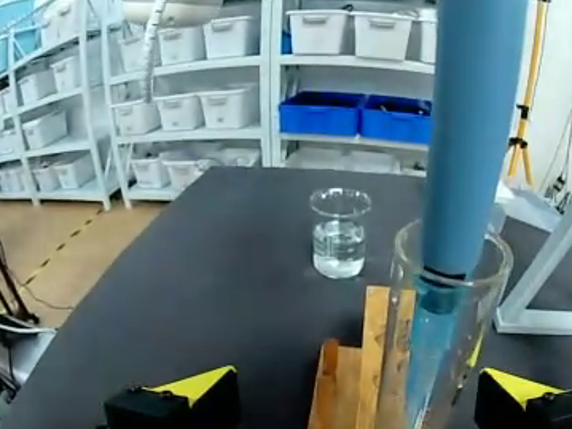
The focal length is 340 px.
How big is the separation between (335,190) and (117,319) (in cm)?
28.6

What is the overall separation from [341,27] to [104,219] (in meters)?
2.001

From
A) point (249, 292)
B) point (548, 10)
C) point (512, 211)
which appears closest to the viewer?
point (249, 292)

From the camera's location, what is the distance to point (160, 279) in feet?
1.261

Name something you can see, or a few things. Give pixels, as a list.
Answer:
- test tube (437, 361)

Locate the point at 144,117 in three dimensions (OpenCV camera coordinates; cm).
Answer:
(-94.5, -63.9, 200.2)

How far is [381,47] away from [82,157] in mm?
2523

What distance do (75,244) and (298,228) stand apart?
2131mm

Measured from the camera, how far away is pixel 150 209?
2.313 metres

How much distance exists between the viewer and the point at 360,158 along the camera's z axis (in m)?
2.018

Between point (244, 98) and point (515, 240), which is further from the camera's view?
point (244, 98)

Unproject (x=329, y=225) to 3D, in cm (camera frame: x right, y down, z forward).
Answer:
(4.3, 1.1, 33.8)

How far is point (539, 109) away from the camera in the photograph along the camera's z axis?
1752 millimetres

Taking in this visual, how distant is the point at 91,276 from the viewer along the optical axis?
1.672 meters

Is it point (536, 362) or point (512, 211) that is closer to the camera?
point (536, 362)

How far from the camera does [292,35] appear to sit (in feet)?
5.018

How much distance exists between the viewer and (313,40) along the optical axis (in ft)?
4.992

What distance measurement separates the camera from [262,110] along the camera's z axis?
1.794m
